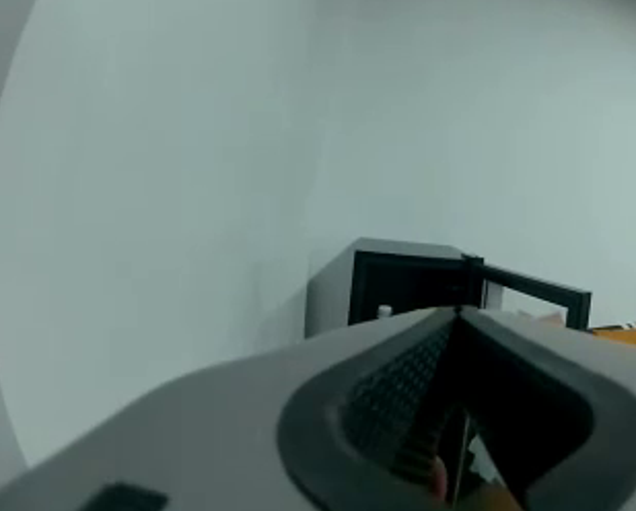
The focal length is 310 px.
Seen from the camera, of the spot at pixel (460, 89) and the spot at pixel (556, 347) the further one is the spot at pixel (460, 89).
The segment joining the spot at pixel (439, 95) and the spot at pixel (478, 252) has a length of 69.4 centimetres.
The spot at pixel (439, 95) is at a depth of 109.3 centimetres.
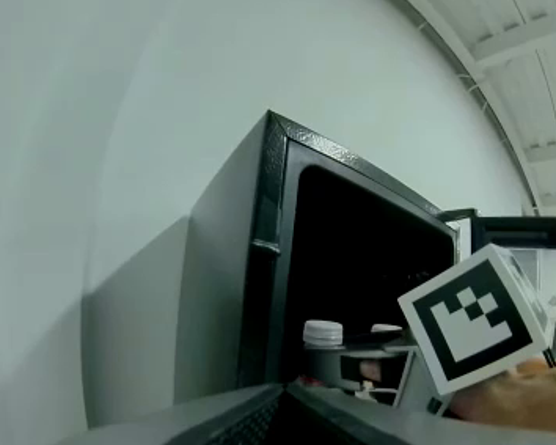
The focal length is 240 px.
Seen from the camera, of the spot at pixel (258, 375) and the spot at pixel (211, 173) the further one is the spot at pixel (211, 173).
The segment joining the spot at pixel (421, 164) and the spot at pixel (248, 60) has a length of 82.5 centimetres.
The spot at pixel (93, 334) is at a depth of 34.8 centimetres.
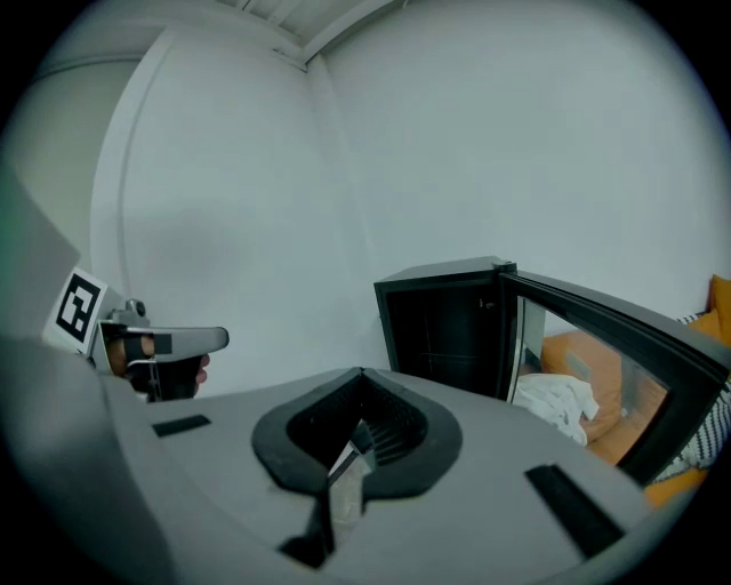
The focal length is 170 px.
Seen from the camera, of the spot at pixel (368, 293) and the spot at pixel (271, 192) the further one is the spot at pixel (368, 293).
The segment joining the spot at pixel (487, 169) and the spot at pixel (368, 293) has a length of 77.4 centimetres.
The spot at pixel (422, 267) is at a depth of 66.9 centimetres.
